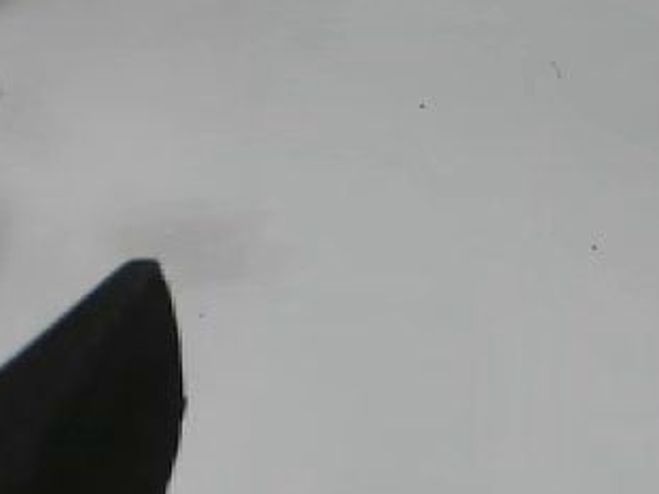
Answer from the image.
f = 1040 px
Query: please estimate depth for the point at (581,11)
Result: 437 mm
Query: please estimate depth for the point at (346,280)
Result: 369 mm
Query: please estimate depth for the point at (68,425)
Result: 92 mm
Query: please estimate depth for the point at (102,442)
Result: 100 mm
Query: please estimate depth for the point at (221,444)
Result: 340 mm
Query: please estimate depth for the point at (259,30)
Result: 435 mm
